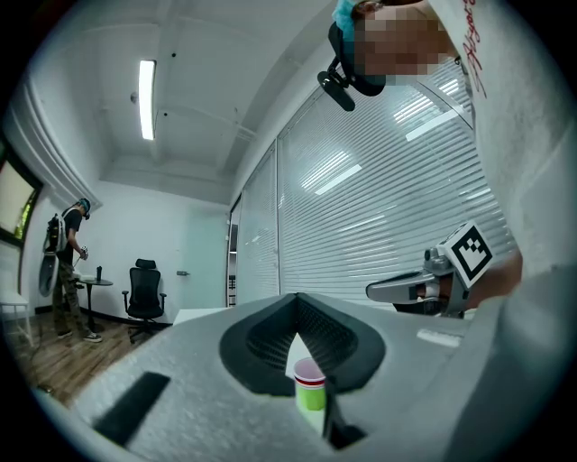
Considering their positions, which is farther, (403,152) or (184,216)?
(184,216)

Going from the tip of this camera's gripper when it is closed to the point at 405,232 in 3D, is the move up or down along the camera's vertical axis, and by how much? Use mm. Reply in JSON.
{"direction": "up", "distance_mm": 38}

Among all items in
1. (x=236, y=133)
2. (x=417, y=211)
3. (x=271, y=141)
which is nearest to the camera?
(x=417, y=211)

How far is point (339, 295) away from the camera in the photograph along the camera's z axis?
1.763 feet

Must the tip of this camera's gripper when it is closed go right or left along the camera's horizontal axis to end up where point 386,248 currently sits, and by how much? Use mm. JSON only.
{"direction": "right", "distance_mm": 315}

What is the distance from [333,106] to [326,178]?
0.578 metres

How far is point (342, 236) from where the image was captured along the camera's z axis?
58.5cm

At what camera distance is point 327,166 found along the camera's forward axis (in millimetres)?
714

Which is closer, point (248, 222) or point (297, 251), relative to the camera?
point (297, 251)

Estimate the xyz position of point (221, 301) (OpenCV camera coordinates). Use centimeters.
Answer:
(-143.2, 144.2, 226.5)

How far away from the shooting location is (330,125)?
2.411ft

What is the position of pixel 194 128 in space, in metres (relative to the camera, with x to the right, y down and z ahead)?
(-1.957, -1.931, 1.928)

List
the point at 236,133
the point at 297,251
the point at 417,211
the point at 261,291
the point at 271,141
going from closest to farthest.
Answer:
the point at 417,211 → the point at 297,251 → the point at 261,291 → the point at 271,141 → the point at 236,133

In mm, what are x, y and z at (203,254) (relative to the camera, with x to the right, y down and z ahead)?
(-1798, 515, 2349)

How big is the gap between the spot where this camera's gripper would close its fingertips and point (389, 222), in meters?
0.467

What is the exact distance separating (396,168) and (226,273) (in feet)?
9.728

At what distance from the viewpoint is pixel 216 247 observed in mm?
2544

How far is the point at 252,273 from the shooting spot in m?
1.244

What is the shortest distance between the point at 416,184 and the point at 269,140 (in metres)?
1.713

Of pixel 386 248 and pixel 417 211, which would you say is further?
pixel 386 248

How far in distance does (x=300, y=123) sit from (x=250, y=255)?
54.14 inches

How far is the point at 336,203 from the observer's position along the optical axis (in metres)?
0.634

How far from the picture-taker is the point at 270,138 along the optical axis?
5.039ft

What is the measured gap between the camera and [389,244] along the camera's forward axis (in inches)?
16.64

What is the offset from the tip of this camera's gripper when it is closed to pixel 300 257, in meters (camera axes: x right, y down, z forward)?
(0.025, 0.119, 0.662)

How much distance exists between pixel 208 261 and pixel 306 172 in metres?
2.538

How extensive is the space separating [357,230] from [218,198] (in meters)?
3.201
